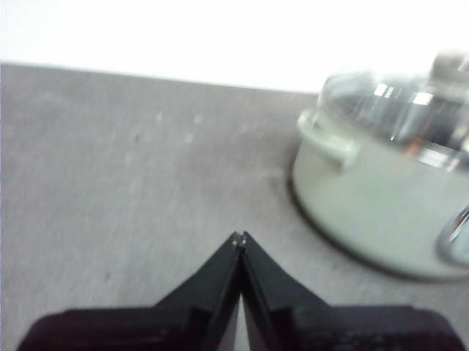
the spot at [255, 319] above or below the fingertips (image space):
Below.
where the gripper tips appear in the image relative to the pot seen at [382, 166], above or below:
Below.
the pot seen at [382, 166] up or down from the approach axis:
Down.
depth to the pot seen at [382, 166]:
28.8 centimetres.
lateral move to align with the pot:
Right: 12.3 centimetres.
